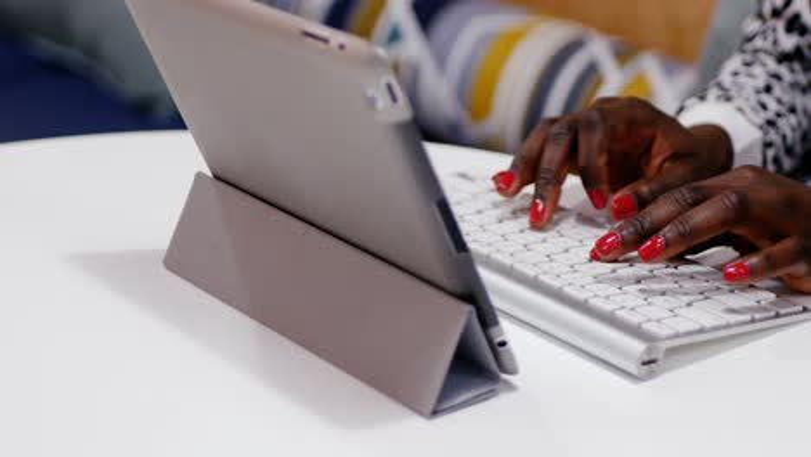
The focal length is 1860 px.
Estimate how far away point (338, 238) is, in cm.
99.8
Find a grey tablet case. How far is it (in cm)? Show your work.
Pixel: (335, 300)
Endpoints: (182, 213), (494, 390)
Apparent span = √((494 - 182)² + (390 - 213)²) = 359 px
Real span ≈ 19.0 cm
Depth = focal length × real span / apparent span = 1860 × 19.0 / 359 = 98.4 cm
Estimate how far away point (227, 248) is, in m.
1.059
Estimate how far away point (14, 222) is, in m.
1.174
